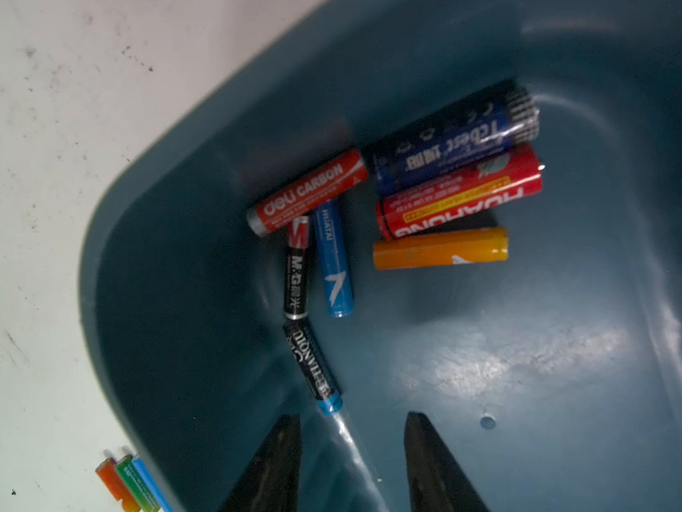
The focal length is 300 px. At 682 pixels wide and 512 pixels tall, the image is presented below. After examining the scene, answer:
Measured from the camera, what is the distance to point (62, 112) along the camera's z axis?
0.150 meters

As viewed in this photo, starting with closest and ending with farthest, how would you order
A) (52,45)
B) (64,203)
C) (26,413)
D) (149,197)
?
(149,197), (52,45), (64,203), (26,413)

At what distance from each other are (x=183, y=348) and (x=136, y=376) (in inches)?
0.57

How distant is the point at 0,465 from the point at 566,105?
0.494 m

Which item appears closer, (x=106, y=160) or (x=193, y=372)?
(x=193, y=372)

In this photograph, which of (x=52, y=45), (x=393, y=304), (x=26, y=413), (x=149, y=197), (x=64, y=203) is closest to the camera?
(x=149, y=197)

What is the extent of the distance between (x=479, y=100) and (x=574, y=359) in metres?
0.089

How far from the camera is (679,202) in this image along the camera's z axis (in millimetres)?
78

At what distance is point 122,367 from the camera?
0.084 meters

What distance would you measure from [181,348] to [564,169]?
5.07 inches

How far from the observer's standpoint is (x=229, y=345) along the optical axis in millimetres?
115

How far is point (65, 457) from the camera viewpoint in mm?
255

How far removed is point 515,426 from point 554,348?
36mm

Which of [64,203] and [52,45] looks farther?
[64,203]

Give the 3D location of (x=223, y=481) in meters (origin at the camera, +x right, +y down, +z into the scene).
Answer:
(-0.038, 0.068, 0.100)

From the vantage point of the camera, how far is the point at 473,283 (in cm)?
10.7

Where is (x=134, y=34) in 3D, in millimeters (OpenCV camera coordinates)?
(-82, -83, 126)

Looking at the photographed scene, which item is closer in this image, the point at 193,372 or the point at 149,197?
the point at 149,197

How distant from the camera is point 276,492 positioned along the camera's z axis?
0.072 metres

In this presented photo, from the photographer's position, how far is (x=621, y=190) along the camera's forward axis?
3.34 inches

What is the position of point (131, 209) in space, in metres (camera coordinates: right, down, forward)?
(-0.043, -0.009, 0.065)

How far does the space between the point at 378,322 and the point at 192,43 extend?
0.124 metres

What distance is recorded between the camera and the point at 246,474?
7.0 centimetres
